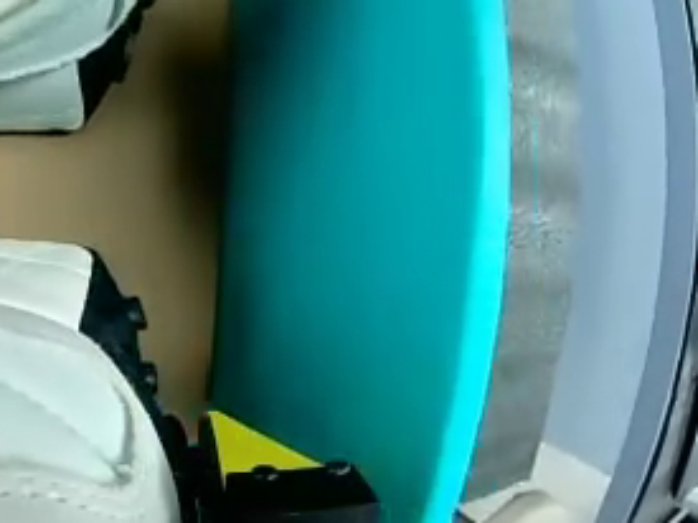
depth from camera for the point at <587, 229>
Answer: Close to 67.3 cm.
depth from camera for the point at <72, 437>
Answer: Close to 6.9 cm.
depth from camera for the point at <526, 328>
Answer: Close to 33.5 cm.
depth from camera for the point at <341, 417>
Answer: Close to 13.4 cm.
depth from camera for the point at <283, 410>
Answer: Close to 16.1 cm.
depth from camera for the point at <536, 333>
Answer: Close to 34.3 cm.
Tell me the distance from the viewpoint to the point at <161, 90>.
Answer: It's 18.6 cm away.
